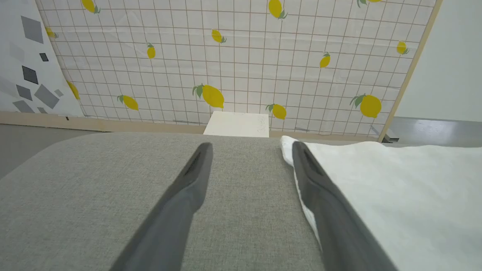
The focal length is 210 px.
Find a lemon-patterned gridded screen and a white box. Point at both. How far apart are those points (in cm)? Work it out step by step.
Lemon-patterned gridded screen: at (228, 54), depth ≈ 70.1 cm
White box: at (236, 124), depth ≈ 74.8 cm
Offset across the image ≈ 23.7 cm
Depth offset = 74.8 - 70.1 = 4.7 cm
Total distance = sqrt(offset across the image^2 + depth offset^2) = sqrt(23.7^2 + 4.7^2) = 24.2 cm
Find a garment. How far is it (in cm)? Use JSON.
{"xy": [415, 200], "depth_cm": 19.6}
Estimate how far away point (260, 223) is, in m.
0.176
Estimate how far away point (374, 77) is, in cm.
70.2
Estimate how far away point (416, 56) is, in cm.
65.4
